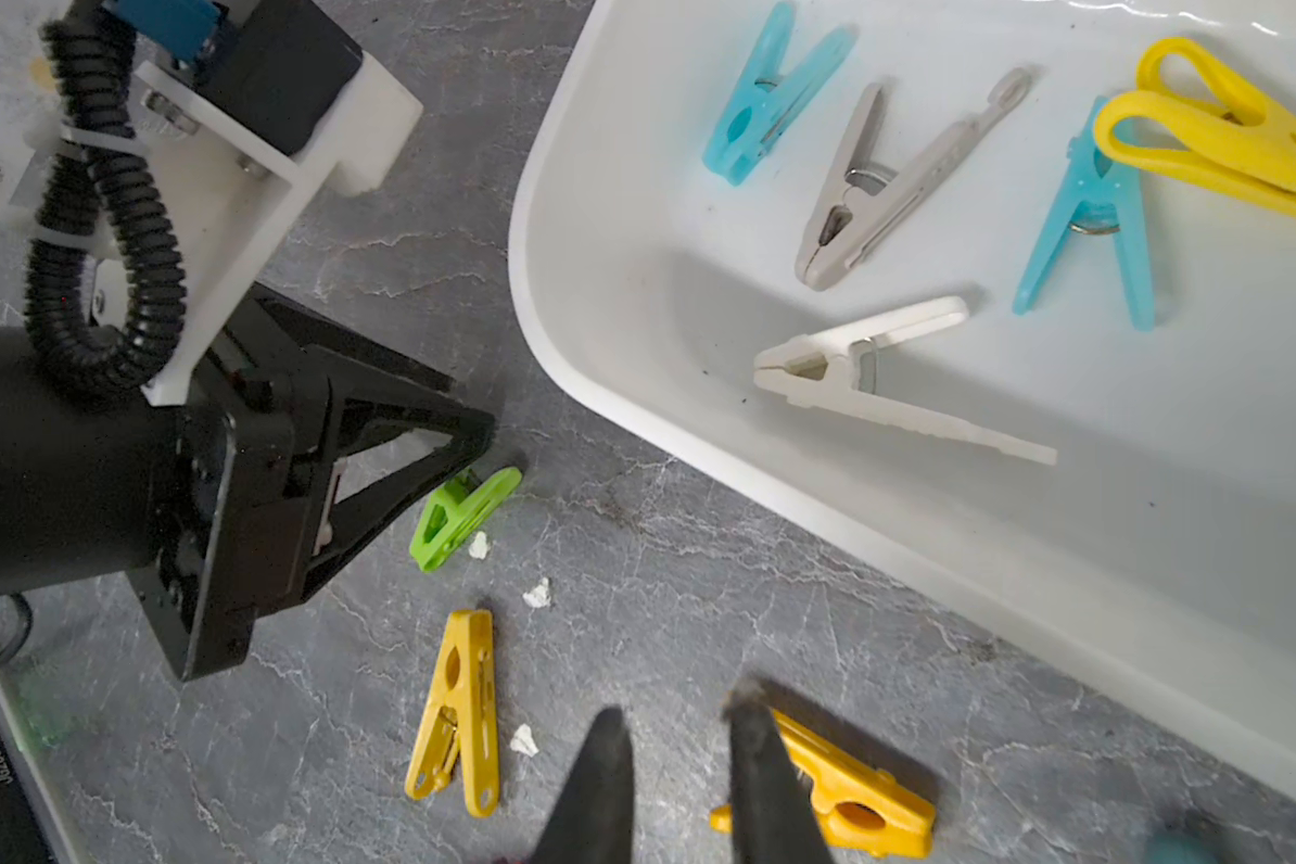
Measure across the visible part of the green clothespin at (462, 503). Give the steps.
Actual size ~ 4.1 cm
Opposite edges: (412, 555), (492, 474)
Size in the image = sqrt((492 - 412)**2 + (555 - 474)**2) = 114 px
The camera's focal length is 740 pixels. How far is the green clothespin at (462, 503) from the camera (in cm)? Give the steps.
Depth = focal length * actual size / size in the image = 740 * 4.1 / 114 = 26.6 cm
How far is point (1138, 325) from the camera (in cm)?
17.7
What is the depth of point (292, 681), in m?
0.279
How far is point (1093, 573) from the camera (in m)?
0.170
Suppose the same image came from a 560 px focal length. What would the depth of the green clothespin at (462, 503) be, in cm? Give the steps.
Depth = focal length * actual size / size in the image = 560 * 4.1 / 114 = 20.1 cm
